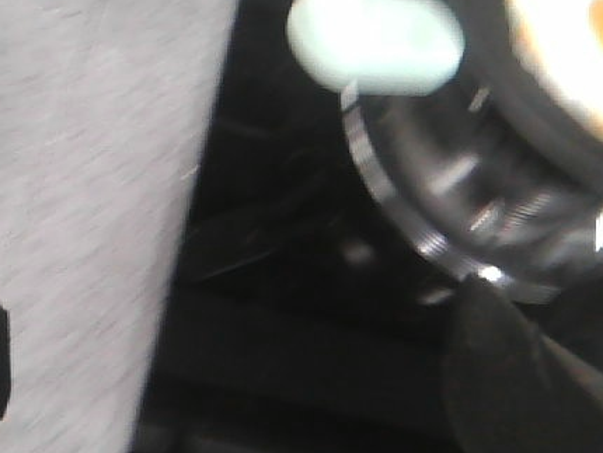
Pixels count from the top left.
1. Which one is more distant from the lens: the spot at (9, 383) or the spot at (498, 23)?
the spot at (498, 23)
2. How far does the spot at (132, 445) lie from the point of view of this shot? Round it.
24 centimetres
3. Tell me the distance between the camera and the spot at (432, 23). Round it.
22 centimetres
4. Determine the distance from the spot at (9, 383) to the spot at (598, 251). Round it.
29 centimetres
5. Estimate how far from the lens the spot at (598, 251) is. Round it.
33 centimetres
